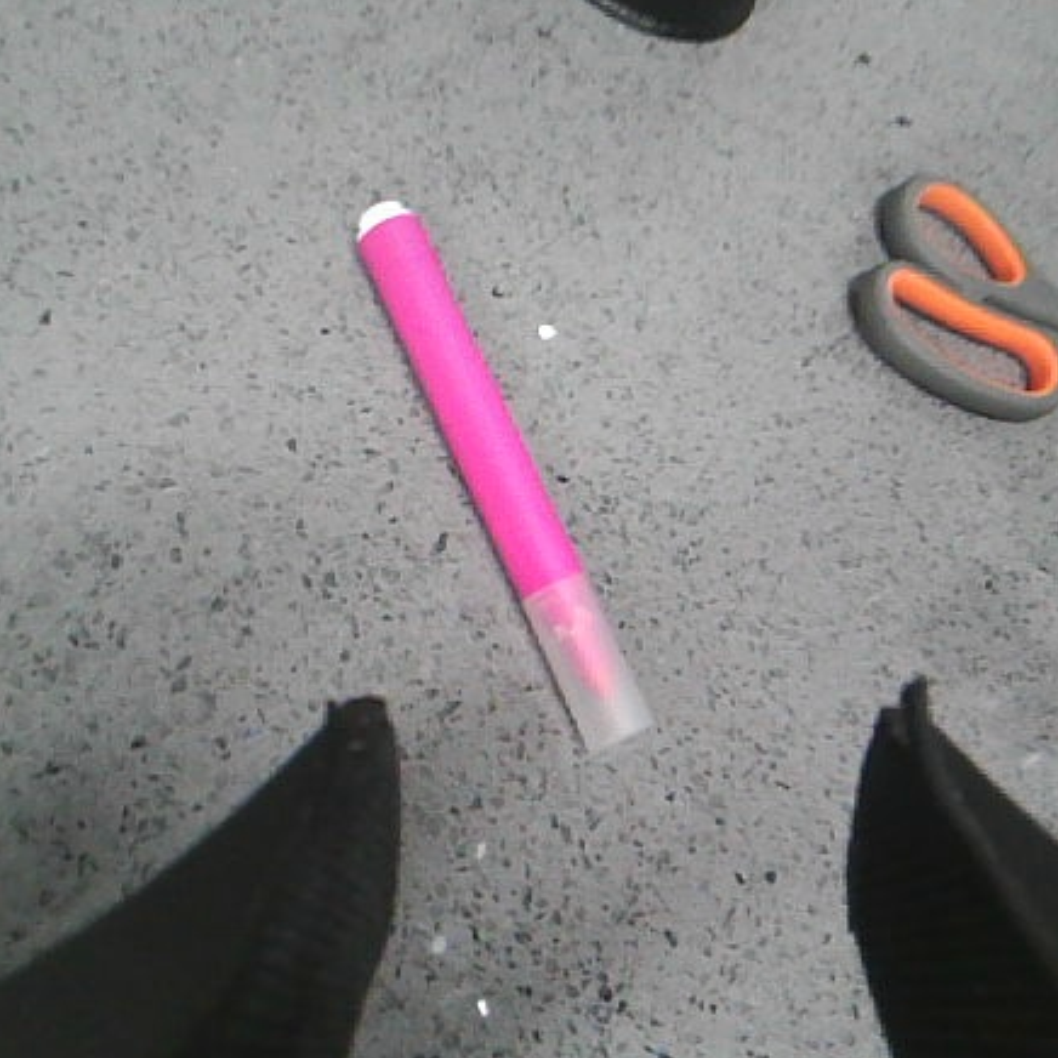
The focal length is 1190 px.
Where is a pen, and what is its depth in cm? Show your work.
Location: (571, 627)
Opposite edges: (376, 204), (622, 739)
Size in pixels = √((622 - 376)² + (739 - 204)²) = 589 px
Real size ≈ 13.2 cm
Depth = focal length × real size / size in pixels = 1190 × 13.2 / 589 = 26.7 cm
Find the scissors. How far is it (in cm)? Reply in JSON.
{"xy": [1003, 306], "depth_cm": 36.5}
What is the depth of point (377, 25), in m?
0.31
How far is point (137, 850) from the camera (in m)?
0.21
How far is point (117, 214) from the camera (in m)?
0.26
